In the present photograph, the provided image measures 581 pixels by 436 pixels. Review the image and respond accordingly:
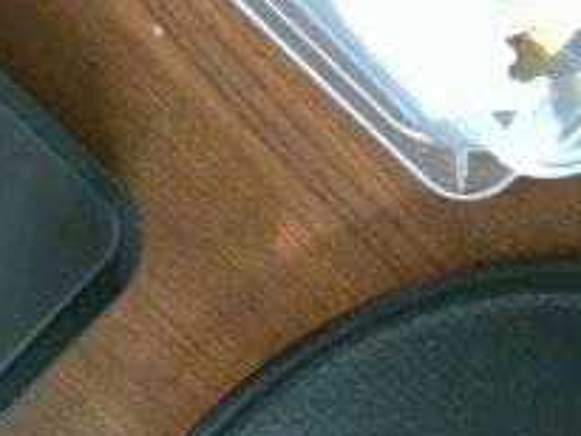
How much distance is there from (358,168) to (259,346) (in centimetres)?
7.1

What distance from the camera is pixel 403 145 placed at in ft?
1.06

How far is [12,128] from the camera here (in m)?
0.31

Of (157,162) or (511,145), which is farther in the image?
(157,162)

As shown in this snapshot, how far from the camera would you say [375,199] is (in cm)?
32.6

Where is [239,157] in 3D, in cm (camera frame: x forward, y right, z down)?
(32.1, -1.7, -2.0)

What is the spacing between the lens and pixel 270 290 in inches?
12.72

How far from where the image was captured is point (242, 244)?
32.2 centimetres

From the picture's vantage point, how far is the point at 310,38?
12.50 inches

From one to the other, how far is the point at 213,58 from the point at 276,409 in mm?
122

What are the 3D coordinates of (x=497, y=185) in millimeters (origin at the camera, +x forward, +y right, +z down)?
(321, 73, -11)

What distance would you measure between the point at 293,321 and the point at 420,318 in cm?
4.5

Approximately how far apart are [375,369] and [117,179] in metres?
0.11

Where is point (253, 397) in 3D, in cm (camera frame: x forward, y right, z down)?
(31.5, -1.2, 6.2)

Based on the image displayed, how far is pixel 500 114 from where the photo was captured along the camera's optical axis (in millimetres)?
290

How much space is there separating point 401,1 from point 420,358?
12.3cm

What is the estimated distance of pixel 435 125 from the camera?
1.040 ft

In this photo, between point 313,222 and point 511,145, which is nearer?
point 511,145

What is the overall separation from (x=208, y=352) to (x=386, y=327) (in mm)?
63

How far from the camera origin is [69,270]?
1.027ft
